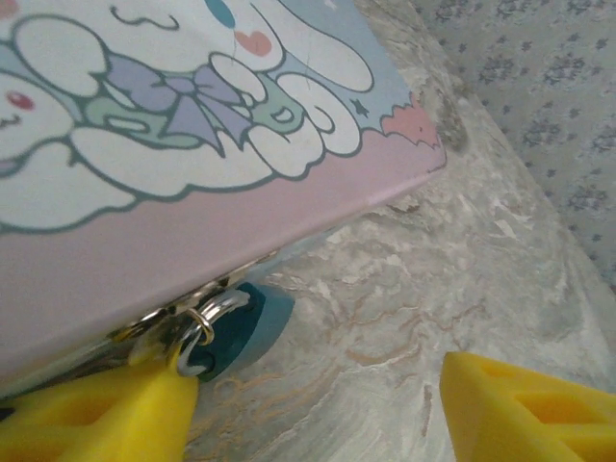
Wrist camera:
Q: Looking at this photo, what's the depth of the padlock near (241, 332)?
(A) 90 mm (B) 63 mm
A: (A)
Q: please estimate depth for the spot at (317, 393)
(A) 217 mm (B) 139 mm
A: (B)
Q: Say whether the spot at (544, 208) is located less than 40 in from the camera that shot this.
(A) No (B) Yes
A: (B)
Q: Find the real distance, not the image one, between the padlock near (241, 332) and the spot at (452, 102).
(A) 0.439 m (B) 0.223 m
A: (A)
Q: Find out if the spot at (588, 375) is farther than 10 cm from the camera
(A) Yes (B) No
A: (A)
